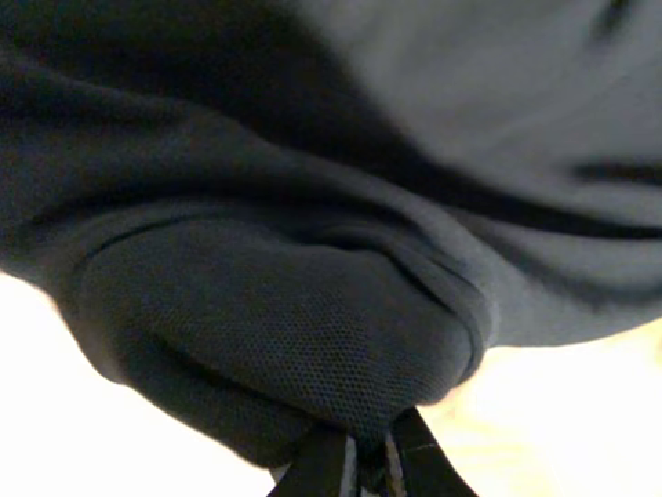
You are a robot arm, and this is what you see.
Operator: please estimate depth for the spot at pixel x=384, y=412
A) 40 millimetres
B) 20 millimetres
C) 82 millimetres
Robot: C) 82 millimetres
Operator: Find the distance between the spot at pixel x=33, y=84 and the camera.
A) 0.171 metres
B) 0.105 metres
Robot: A) 0.171 metres
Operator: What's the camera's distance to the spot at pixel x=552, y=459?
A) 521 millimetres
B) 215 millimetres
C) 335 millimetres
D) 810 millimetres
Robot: C) 335 millimetres
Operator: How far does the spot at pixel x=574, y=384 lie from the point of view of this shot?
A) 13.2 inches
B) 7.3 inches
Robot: A) 13.2 inches
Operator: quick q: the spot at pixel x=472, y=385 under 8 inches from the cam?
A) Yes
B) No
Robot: B) No
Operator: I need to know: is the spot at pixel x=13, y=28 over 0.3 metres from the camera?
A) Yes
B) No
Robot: B) No
